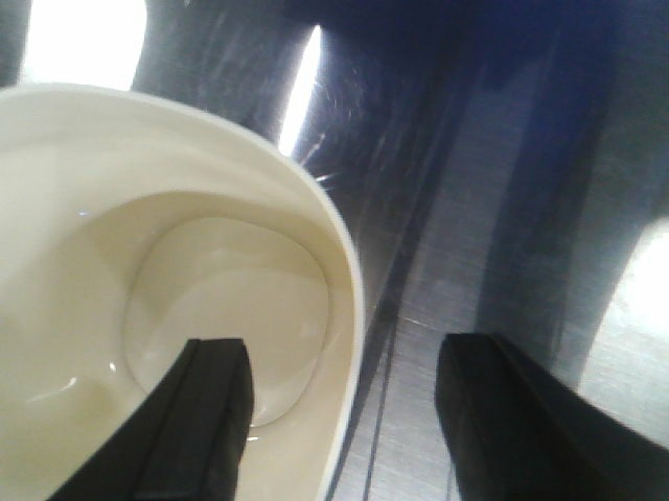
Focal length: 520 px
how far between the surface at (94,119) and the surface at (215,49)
10.9 cm
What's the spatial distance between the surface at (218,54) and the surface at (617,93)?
16.5 cm
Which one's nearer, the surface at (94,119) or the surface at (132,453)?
the surface at (132,453)
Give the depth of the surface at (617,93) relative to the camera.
20.9 cm
